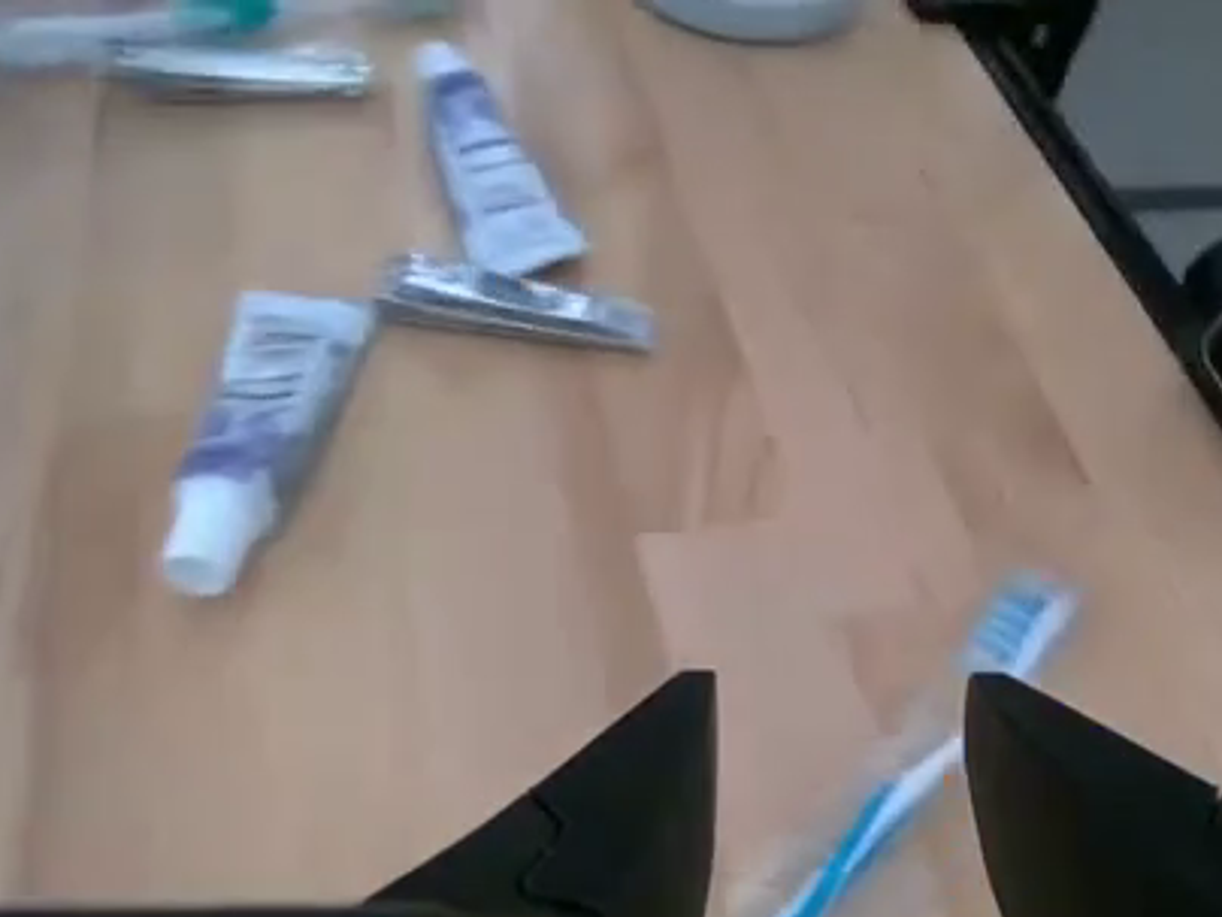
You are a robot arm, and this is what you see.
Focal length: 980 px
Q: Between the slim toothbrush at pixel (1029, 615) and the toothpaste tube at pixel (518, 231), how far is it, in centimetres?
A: I get 19.1cm.
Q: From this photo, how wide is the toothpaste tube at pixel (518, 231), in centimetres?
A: I'd put it at 2.8cm.
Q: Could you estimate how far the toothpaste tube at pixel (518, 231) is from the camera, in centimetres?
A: Roughly 30.2cm from the viewpoint.
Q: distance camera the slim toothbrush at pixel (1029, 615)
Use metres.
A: The depth is 0.260m.
